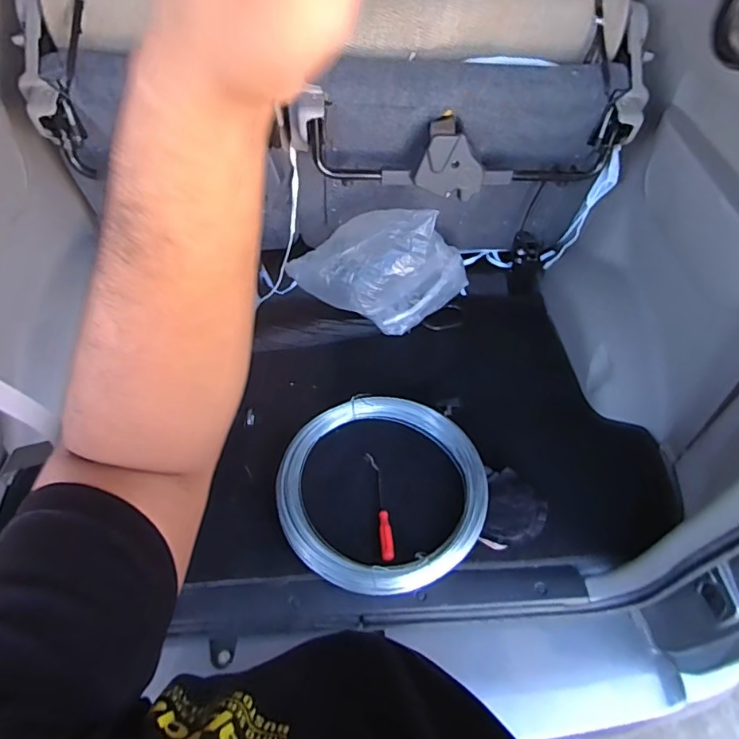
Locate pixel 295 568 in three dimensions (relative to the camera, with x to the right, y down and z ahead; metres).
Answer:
(-0.140, 0.376, 0.981)

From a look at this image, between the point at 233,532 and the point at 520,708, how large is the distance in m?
0.651

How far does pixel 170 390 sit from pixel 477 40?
110.4 cm

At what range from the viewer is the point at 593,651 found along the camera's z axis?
102.1 centimetres

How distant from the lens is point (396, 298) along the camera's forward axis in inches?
50.76

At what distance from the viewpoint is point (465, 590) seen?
98.7 centimetres

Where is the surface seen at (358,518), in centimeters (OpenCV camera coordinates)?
(-2.1, 28.8, 100.3)

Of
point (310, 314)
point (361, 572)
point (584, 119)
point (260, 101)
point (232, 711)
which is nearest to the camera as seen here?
point (260, 101)

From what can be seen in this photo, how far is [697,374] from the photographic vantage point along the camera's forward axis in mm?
1037

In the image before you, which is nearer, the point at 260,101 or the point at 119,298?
the point at 260,101

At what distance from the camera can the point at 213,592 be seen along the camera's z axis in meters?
0.962

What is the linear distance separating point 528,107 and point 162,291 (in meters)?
1.061

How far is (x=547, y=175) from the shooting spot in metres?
1.181

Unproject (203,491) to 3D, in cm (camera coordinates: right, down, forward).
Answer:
(-11.0, 8.1, 34.6)

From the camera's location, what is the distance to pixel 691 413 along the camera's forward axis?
1.045 metres

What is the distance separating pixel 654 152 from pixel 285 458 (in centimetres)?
102.2

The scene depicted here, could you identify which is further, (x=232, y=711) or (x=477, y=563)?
(x=477, y=563)

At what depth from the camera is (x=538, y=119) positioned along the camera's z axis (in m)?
1.084

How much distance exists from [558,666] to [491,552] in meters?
0.267

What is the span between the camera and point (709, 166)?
991 mm

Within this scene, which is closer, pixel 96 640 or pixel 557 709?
pixel 96 640

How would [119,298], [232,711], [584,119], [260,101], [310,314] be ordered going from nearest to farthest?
[260,101], [119,298], [232,711], [584,119], [310,314]

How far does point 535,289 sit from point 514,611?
87.1cm
